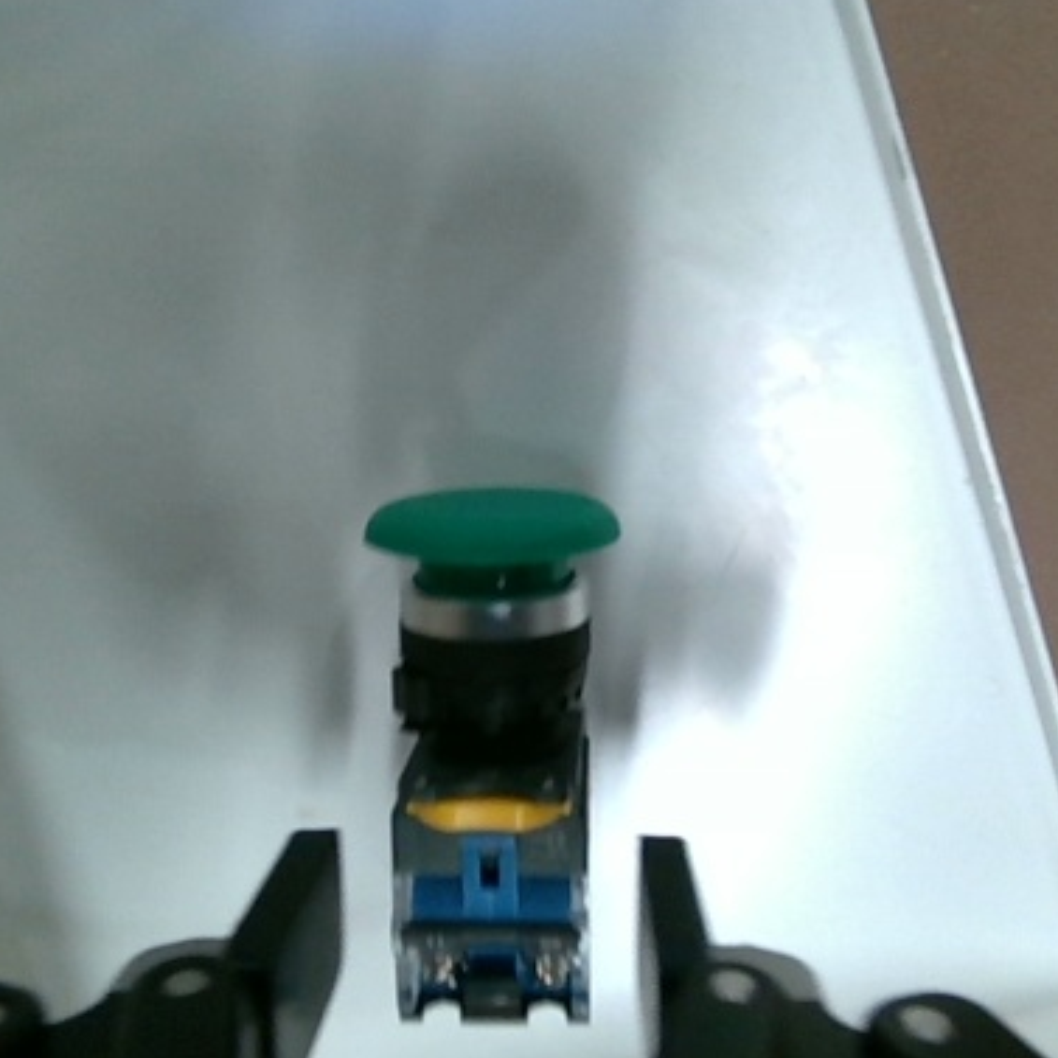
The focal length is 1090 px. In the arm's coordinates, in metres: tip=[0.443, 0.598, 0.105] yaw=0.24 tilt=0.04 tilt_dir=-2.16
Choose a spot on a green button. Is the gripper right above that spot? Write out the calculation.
Green button: pixel (492, 700)
Going straight down, the gripper lands at: (501, 852)
Gap right in the picture ≈ -0.002 m
Gap up in the picture ≈ 0.024 m
Picture right, in the arm's axes = (cos(yaw), sin(yaw)) = (cos(0.24), sin(0.24)) = (0.971, 0.238)
Picture up, in the arm's axes = (-sin(yaw), cos(yaw)) = (-0.238, 0.971)
Move = gap right × picture right + gap up × picture up = -0.002 × (0.971, 0.238) + 0.024 × (-0.238, 0.971) = (-0.008, 0.023) m
New position = tip + move = (0.443, 0.598) + (-0.008, 0.023) = (0.435, 0.621) m
Distance to move = √((-0.008)² + 0.023²) = 0.024 m
Lined up (within 0.02 m)? 0.024 ≥ 0.02, so no
